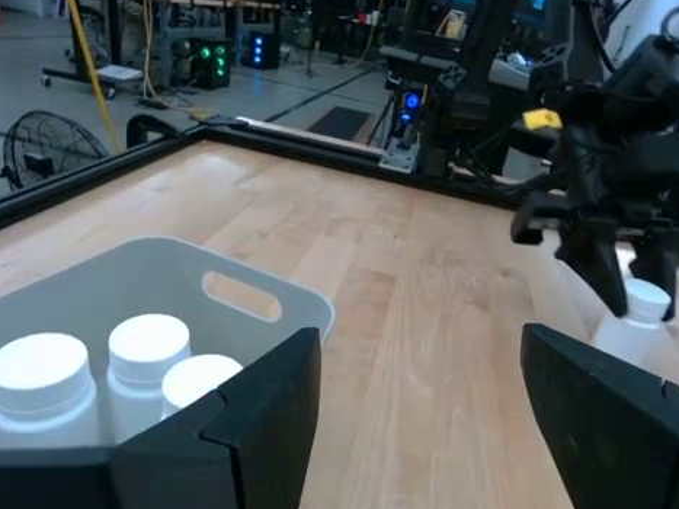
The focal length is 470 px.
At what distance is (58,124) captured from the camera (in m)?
1.640

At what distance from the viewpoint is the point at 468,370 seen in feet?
1.161

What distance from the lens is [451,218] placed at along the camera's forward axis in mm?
625

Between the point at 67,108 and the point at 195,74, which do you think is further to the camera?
the point at 195,74

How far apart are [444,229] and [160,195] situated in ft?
1.116

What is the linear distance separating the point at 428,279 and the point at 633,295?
0.185 metres

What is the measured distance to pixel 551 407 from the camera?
8.8 centimetres

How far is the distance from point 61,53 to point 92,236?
554.9 cm

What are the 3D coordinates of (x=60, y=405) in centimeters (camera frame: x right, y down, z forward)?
(-11.5, 6.3, 20.3)

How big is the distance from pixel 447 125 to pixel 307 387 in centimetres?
64.5

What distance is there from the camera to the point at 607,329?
1.211ft

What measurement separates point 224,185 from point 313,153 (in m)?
0.180

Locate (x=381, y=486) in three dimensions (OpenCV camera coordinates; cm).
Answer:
(2.4, 12.8, 25.8)

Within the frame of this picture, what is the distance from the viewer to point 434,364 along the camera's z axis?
1.168 ft

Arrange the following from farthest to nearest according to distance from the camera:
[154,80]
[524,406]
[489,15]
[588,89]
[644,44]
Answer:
[154,80], [489,15], [588,89], [644,44], [524,406]

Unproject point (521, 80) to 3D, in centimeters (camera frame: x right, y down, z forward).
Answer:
(39.6, -37.8, 99.7)

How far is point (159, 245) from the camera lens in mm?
300

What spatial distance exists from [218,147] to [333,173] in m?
0.183

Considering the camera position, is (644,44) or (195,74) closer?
(644,44)

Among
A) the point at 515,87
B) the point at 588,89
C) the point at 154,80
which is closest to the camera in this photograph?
the point at 588,89

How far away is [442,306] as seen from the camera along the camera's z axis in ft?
1.410

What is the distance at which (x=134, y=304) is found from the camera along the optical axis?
0.305 meters

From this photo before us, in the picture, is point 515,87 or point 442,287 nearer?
point 442,287
